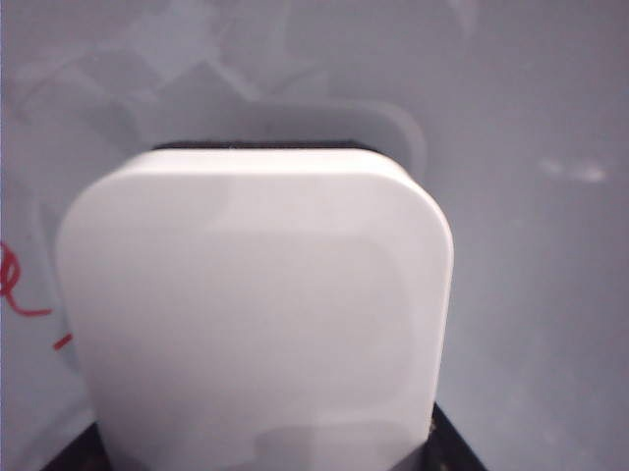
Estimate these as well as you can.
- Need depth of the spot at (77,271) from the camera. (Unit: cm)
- Approximately 6.7 centimeters.
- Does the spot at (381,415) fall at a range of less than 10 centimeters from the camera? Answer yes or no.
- yes
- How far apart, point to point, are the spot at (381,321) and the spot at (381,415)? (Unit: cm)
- It's about 1.9 centimeters.
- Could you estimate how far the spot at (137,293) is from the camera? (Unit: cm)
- I'd say 6.9 centimeters.
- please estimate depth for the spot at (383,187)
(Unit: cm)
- Looks like 6.6 centimeters.
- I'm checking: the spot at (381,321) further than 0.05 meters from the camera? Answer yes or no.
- yes
